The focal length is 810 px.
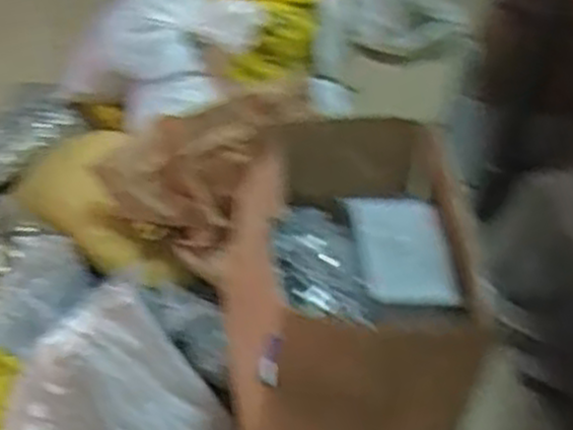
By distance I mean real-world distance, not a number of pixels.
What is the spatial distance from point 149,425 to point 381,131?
0.565 meters

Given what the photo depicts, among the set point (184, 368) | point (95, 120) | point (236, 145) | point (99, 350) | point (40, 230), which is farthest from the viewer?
point (95, 120)

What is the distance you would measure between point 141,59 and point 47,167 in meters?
0.299

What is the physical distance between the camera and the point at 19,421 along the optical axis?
1000 millimetres

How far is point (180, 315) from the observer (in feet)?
4.646

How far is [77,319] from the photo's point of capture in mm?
1094

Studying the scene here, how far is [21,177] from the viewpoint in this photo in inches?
68.13

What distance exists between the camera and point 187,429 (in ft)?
4.067

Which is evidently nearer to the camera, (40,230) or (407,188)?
(407,188)

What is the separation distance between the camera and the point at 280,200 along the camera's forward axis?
1383 mm

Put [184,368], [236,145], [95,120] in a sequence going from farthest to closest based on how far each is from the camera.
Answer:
[95,120] > [236,145] > [184,368]

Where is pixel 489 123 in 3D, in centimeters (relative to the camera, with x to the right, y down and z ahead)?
(51.6, -23.5, 219.7)

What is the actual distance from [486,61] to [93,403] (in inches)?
58.59

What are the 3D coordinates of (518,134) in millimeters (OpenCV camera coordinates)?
(565, -197, 2108)

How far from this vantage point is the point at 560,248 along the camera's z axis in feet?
6.236

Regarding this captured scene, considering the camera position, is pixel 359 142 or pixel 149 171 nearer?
pixel 359 142

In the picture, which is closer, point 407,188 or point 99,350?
point 99,350

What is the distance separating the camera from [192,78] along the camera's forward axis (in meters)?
1.654

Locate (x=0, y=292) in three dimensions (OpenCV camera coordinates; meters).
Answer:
(-0.541, 0.146, 1.480)

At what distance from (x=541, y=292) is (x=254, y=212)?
83.9cm

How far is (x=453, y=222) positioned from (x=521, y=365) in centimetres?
75.3

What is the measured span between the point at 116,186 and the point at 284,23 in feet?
2.308

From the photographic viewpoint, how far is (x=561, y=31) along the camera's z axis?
1881 mm
